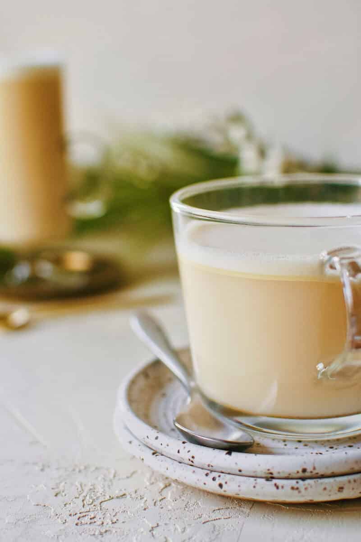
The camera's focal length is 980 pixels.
Need depth of the metal spoon at pixel [195, 405] from the camera. Answer in m. Use a full sentence.

The distance between the lens and the metal spoon at pixel [195, 405] is 0.406 m.

Let me know the depth of the spoon handle at pixel [160, 346]. Answer in m. Use a full sentence.

From the lens, the spoon handle at pixel [160, 346] is about 0.443 m away.

Which is further into the scene, the point at [9, 362] or the point at [195, 300]? Use a full sentence.

Of the point at [9, 362] and the point at [195, 300], the one farther from the camera is the point at [9, 362].

